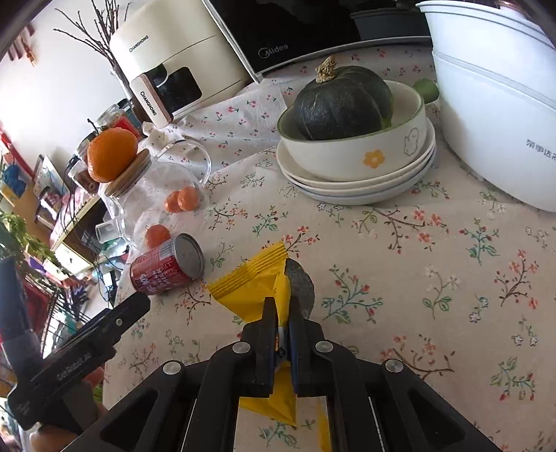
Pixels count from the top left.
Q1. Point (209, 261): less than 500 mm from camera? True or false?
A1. true

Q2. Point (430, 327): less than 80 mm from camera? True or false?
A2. false

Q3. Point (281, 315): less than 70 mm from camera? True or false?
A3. false

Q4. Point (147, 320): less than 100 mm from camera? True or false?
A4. false

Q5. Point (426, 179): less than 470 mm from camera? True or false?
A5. true

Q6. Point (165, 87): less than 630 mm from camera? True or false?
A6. true

